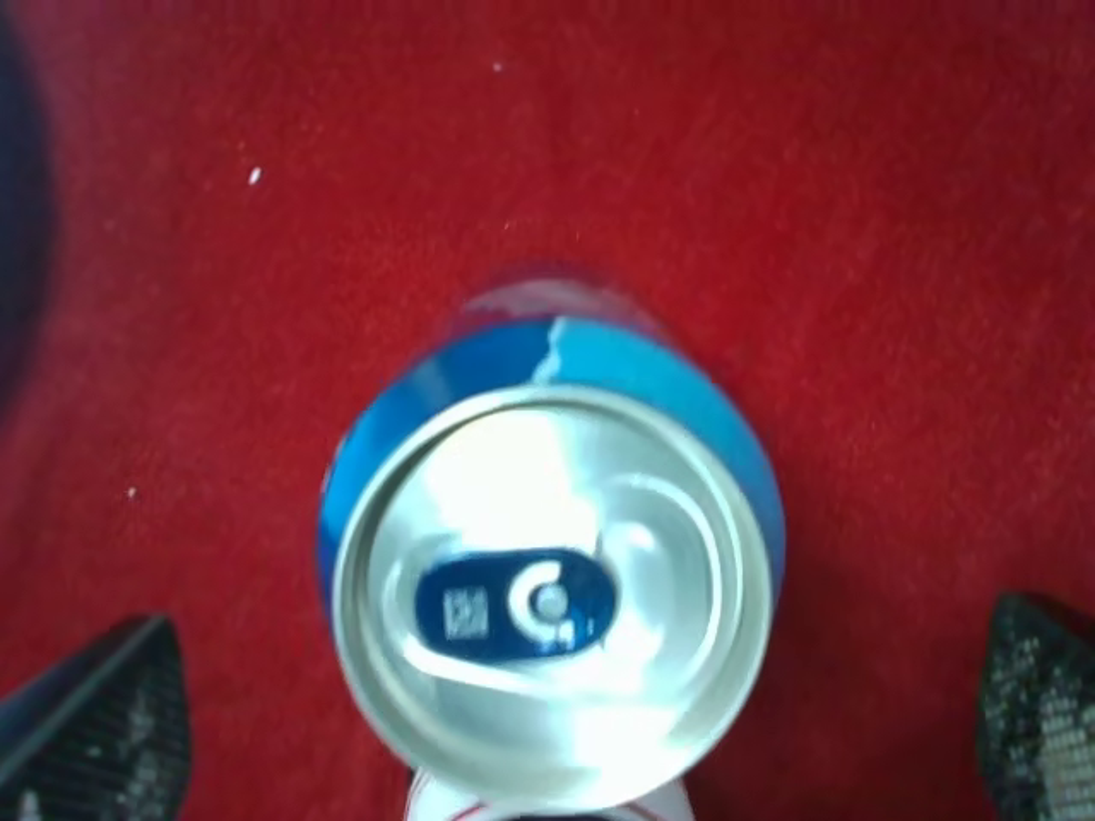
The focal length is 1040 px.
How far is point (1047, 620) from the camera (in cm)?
9.9
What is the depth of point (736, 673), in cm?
13.3
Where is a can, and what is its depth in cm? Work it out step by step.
Pixel: (553, 512)
Opposite edges: (380, 394), (723, 731)
Apparent size = √((723 - 380)² + (731 - 394)²) = 481 px
True size ≈ 6.2 cm
Distance = focal length × true size / apparent size = 1040 × 6.2 / 481 = 13.4 cm
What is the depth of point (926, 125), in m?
0.282
